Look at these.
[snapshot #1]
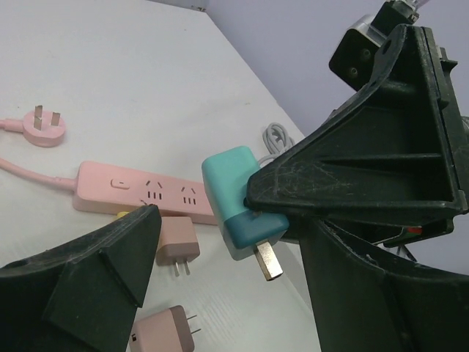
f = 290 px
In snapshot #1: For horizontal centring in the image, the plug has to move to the right.
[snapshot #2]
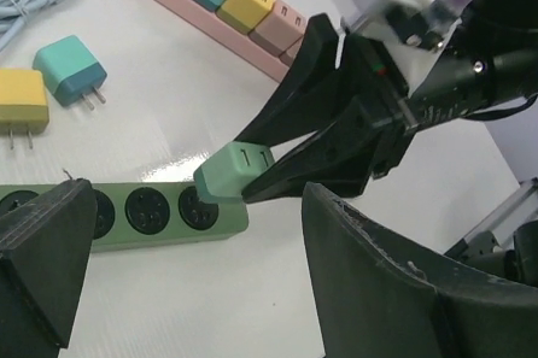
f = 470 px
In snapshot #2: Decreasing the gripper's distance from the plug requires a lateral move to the left.
